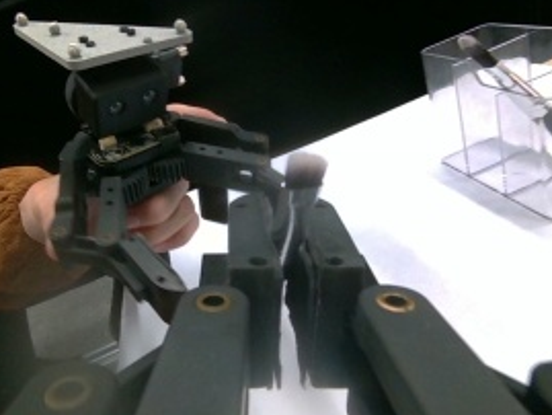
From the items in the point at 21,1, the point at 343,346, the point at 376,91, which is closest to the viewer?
the point at 343,346

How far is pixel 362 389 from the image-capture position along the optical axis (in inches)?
2.90

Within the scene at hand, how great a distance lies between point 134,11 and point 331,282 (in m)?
0.824

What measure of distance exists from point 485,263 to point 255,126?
0.637 meters

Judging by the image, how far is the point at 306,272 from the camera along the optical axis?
82 mm

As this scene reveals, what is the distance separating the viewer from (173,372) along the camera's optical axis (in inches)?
2.11

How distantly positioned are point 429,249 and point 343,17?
25.36 inches

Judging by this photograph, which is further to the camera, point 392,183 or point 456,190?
point 392,183

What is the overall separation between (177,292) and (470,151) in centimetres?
27.5

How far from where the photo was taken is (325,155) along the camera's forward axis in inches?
19.77

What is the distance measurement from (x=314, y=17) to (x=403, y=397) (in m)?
0.853

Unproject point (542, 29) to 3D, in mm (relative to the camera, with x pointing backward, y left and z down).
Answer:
(-316, -180, -121)

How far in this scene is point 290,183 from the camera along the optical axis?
0.245 feet

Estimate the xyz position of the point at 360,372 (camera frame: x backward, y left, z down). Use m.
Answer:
(-0.075, -0.014, 0.027)

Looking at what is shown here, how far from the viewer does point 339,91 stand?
88.3 centimetres

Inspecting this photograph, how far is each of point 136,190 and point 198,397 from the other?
192 millimetres

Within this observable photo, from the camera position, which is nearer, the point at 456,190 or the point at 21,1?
the point at 456,190

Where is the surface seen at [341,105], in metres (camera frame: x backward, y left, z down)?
(-0.895, -0.128, -0.201)

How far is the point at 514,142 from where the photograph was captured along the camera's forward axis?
30.1 cm

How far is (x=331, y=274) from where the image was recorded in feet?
0.252

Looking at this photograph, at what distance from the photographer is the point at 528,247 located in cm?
28.9

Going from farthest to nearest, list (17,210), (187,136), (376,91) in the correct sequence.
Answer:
(376,91) → (17,210) → (187,136)

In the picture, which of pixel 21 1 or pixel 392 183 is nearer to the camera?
pixel 392 183
